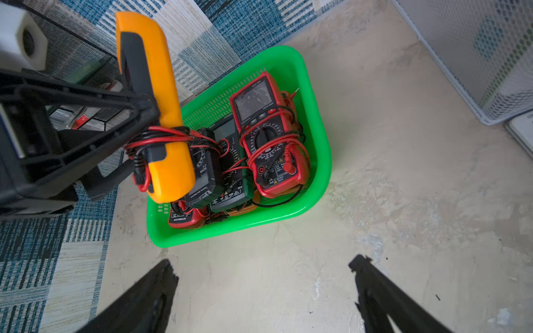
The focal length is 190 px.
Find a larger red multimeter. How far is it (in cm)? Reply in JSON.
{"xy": [267, 123], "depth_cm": 27.2}
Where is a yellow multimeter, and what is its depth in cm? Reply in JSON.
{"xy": [143, 56], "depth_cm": 15.2}
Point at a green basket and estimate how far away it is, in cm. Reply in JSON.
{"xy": [280, 60], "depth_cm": 31.6}
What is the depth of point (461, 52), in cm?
22.1
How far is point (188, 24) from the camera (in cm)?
43.3
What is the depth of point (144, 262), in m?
0.516
